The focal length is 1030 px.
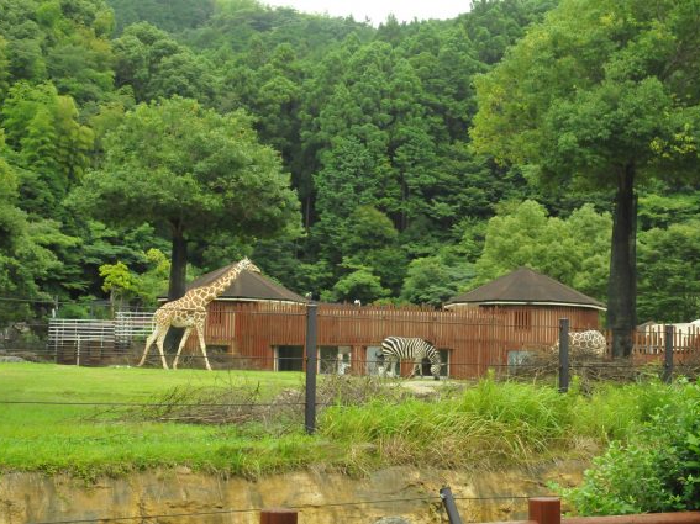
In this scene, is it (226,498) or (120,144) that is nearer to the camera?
(226,498)

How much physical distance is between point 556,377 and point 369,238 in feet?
194

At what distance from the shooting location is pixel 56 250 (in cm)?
6416

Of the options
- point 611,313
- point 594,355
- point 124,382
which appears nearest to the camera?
point 124,382

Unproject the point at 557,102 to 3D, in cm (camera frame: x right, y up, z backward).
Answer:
(599, 460, -2953)

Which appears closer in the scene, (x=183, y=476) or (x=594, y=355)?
(x=183, y=476)

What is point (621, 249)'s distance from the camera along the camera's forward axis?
30.2 metres

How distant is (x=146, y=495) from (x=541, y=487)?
545cm

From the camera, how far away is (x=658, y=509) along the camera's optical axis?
770cm

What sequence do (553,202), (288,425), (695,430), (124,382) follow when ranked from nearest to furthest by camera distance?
(695,430), (288,425), (124,382), (553,202)

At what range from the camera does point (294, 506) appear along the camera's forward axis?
12.2 meters

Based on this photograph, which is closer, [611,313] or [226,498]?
[226,498]

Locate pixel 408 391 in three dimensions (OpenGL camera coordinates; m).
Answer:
(0.92, -2.06, -16.24)

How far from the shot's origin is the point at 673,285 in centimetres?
5264

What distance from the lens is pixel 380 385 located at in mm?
15707

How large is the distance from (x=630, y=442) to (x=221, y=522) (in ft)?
15.2

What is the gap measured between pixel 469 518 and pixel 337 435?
80.9 inches

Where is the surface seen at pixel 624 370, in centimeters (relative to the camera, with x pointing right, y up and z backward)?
(550, -218, -2052)

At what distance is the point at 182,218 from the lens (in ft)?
112

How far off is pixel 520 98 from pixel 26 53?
180ft

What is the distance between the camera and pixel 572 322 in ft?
128

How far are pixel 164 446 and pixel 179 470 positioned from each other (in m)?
0.51

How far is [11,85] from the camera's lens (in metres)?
77.5
